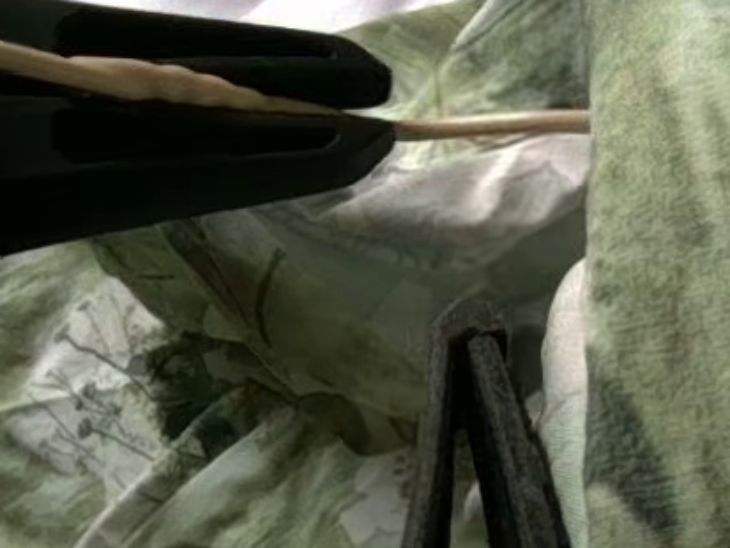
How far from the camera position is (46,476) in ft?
1.548

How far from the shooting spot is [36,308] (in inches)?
18.98

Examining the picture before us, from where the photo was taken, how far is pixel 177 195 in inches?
8.85

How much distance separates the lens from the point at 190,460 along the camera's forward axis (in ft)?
1.400

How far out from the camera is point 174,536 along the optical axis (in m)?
0.424

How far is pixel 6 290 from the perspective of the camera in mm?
489

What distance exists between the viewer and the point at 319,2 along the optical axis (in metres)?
0.520

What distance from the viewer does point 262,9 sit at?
20.77 inches
